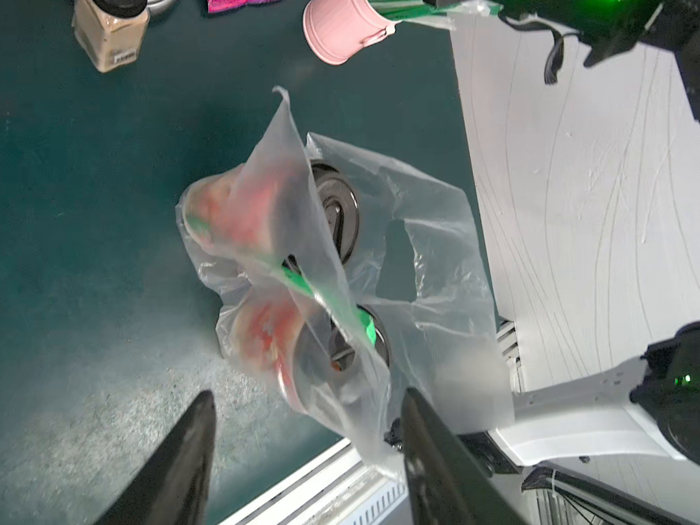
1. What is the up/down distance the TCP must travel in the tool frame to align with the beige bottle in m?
up by 0.109 m
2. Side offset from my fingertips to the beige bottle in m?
left by 0.144 m
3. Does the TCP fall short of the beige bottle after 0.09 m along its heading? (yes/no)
yes
